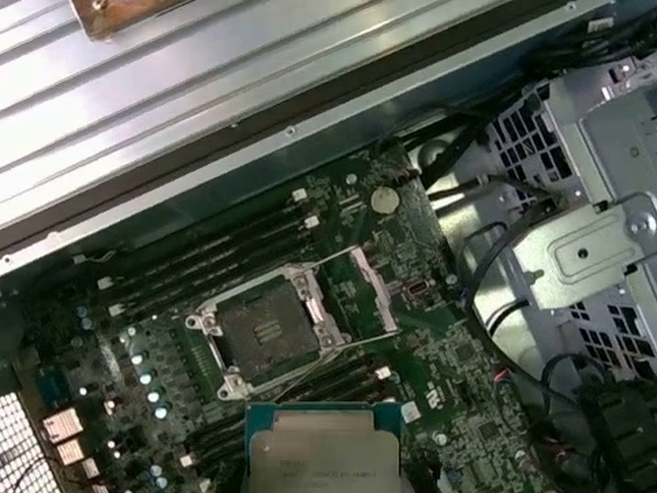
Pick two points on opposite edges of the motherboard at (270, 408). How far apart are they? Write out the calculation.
True span ≈ 30.0 cm
Edges: (63, 486), (471, 333)
Span in pixels = sqrt((471 - 63)^2 + (486 - 333)^2) = 436 px
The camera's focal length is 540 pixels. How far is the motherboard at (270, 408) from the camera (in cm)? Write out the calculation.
Depth = focal length * true span / span in pixels = 540 * 30.0 / 436 = 37.2 cm
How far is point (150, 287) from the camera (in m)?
0.386
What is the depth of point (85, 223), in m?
0.239
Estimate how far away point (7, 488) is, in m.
0.300
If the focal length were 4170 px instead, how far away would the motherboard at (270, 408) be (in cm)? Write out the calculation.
Depth = focal length * true span / span in pixels = 4170 * 30.0 / 436 = 286.9 cm
